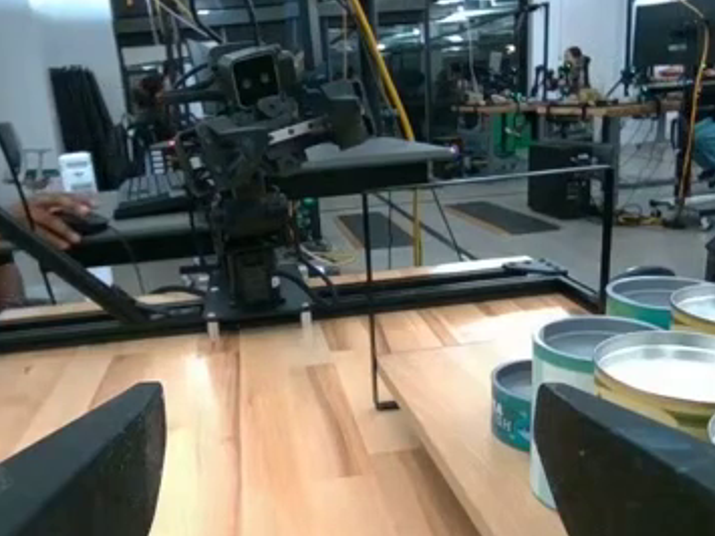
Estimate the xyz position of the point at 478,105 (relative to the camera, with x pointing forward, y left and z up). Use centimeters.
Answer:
(501.9, -88.4, 120.3)

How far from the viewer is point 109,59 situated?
4.734 m

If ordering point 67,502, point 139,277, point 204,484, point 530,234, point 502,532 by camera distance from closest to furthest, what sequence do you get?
point 67,502 → point 502,532 → point 204,484 → point 139,277 → point 530,234

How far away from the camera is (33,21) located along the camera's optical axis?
4593 mm

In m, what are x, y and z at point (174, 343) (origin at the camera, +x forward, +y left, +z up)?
(0.713, 0.205, -0.084)

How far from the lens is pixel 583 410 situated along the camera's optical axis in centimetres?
9.5

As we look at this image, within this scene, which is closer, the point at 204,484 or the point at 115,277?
the point at 204,484

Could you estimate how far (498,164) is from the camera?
17.065 feet

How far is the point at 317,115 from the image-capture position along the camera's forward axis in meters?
0.606

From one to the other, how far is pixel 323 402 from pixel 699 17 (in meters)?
4.259

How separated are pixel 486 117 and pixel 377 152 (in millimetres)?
4189

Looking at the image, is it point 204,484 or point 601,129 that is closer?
point 204,484

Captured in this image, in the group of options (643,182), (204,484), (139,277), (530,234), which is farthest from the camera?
(643,182)

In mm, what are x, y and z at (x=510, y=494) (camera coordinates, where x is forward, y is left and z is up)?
(344, -79, -118)

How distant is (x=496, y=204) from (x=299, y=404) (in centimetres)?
489.7

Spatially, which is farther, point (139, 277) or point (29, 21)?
point (29, 21)

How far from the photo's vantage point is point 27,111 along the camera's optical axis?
15.463 ft

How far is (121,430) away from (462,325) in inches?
25.76

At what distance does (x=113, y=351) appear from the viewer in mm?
695

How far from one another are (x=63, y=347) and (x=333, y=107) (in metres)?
0.413

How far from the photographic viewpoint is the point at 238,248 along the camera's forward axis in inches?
29.03

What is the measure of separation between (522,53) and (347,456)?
16.591 ft

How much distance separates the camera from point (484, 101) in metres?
5.031
